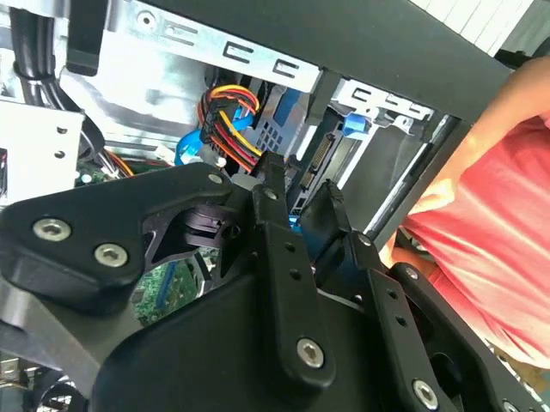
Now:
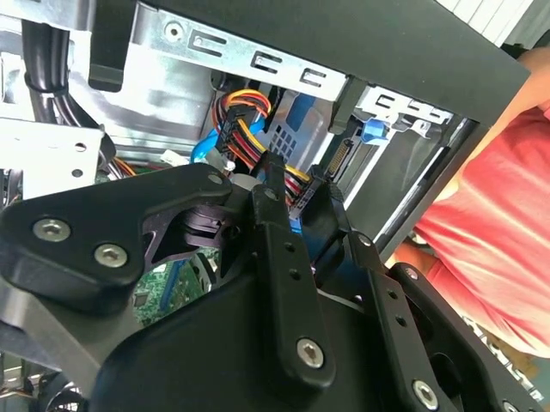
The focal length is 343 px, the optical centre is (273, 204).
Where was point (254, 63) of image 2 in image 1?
[226, 52]
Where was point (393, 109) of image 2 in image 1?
[370, 102]
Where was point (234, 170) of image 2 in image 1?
[225, 166]
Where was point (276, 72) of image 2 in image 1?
[248, 62]
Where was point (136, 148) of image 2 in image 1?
[132, 146]
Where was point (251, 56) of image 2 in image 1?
[223, 46]
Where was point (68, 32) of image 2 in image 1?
[52, 20]
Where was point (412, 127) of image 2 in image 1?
[394, 123]
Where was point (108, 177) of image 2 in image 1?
[102, 170]
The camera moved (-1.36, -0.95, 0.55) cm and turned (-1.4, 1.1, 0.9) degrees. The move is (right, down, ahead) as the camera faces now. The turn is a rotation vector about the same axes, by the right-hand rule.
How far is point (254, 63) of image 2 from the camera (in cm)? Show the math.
In image 1: (226, 52)
Lens distortion: small
Without the rotation = (226, 52) rotated by (1.4, -1.1, -0.9) degrees = (216, 42)
Disparity in x = 216 − 254 = -38 px
Pixels from centre = 216 − 273 = -57 px
Depth = (focal length × move right − pixels from centre × move ahead) / disparity = (343 × (-1.36) − (-57) × 0.55) / (-38) = (-466.48 − (-31.35)) / (-38) = -435.13 / (-38) = 11.5 cm
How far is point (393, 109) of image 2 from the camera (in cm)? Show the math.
In image 1: (370, 102)
Lens distortion: small
Without the rotation = (370, 102) rotated by (1.4, -1.1, -0.9) degrees = (362, 92)
Disparity in x = 362 − 393 = -31 px
Pixels from centre = 362 − 273 = 89 px
Depth = (focal length × move right − pixels from centre × move ahead) / disparity = (343 × (-1.36) − 89 × 0.55) / (-31) = (-466.48 − 48.95) / (-31) = -515.43 / (-31) = 16.6 cm
